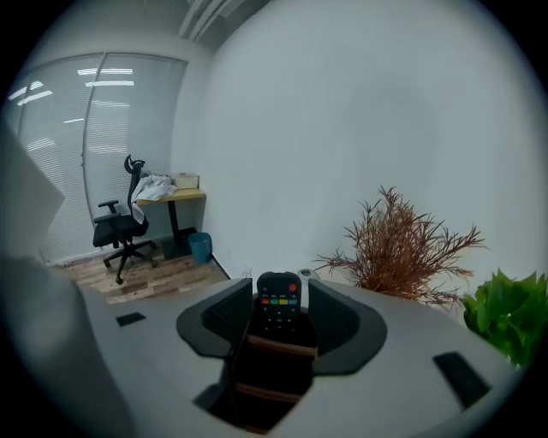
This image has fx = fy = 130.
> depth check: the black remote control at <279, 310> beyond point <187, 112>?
No
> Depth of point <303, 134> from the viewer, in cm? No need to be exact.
38cm
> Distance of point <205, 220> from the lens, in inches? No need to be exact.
49in
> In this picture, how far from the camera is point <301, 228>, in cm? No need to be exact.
44cm
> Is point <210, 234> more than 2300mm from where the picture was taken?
No
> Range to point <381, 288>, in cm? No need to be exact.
18cm
